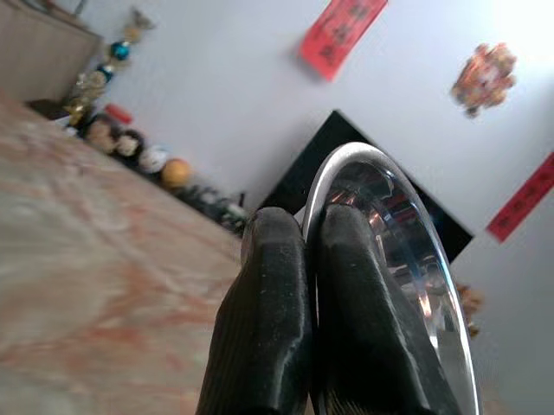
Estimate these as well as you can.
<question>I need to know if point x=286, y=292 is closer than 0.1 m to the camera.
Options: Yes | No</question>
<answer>Yes</answer>
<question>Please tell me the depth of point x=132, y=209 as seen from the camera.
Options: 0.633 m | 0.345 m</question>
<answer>0.633 m</answer>
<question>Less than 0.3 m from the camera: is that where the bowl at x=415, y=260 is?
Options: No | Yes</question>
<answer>Yes</answer>
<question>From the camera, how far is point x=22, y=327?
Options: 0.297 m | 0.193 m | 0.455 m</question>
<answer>0.297 m</answer>
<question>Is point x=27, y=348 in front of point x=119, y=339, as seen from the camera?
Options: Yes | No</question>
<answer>Yes</answer>
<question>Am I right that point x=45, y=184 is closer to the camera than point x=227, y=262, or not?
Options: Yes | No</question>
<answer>Yes</answer>
